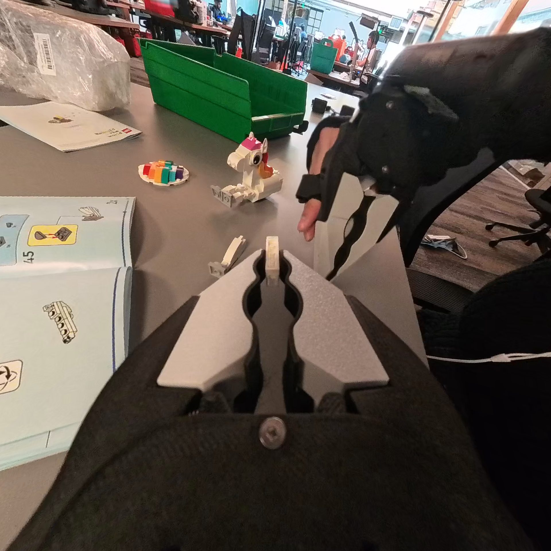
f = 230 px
What's the range from the camera to the unicorn model at <253, 173>?
[A] 288 millimeters
[B] 415 millimeters
A
What's the range from the camera to the surface at <24, 381>?
[A] 260 millimeters
[B] 127 millimeters
B
What's the range from the camera to the bench at <179, 226>?
[A] 834 millimeters
[B] 1502 millimeters
[C] 463 millimeters
[D] 257 millimeters
D
What's the range from the camera to the white brick at <272, 260>?
[A] 130 millimeters
[B] 267 millimeters
[C] 552 millimeters
[D] 1139 millimeters
A
What's the range from the camera to the surface at <3, 158>?
[A] 276 millimeters
[B] 571 millimeters
[C] 133 millimeters
[D] 1181 millimeters
A
What's the range from the camera to the surface at <298, 192>?
[A] 104 millimeters
[B] 211 millimeters
B
